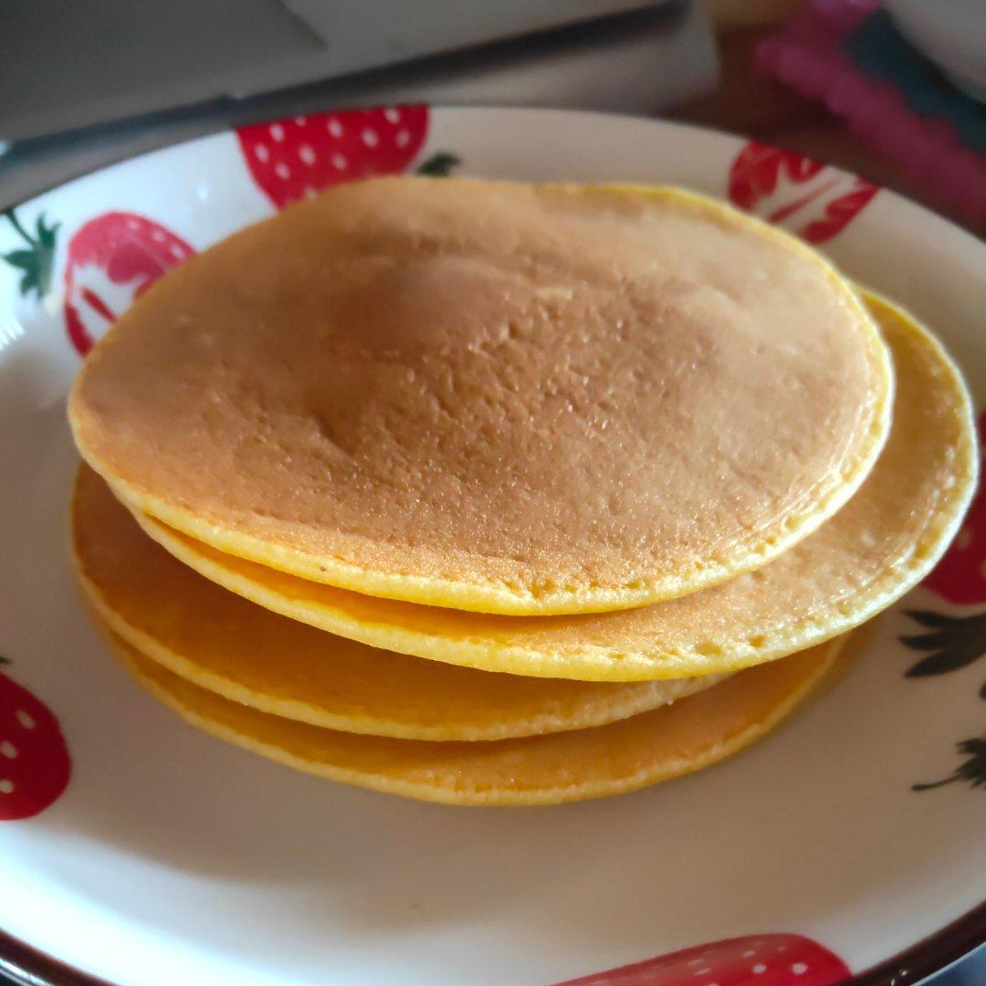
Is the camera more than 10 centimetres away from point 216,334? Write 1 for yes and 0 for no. 1
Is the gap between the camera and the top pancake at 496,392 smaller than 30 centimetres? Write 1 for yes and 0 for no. 1
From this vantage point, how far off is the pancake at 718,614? Estimated at 20 centimetres.
